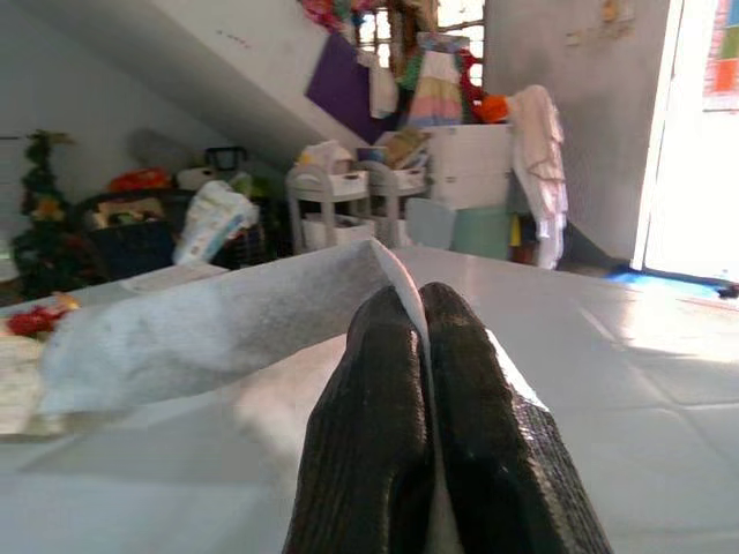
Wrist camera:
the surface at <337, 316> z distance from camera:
10.5 cm
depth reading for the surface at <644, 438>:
31.8 cm
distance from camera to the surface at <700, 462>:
29.4 cm
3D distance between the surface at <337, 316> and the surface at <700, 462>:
30.8 cm
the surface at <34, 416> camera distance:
32.8 cm
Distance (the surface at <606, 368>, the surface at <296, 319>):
38.8 cm
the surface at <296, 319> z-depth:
10.7 cm
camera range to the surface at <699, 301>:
56.0 cm
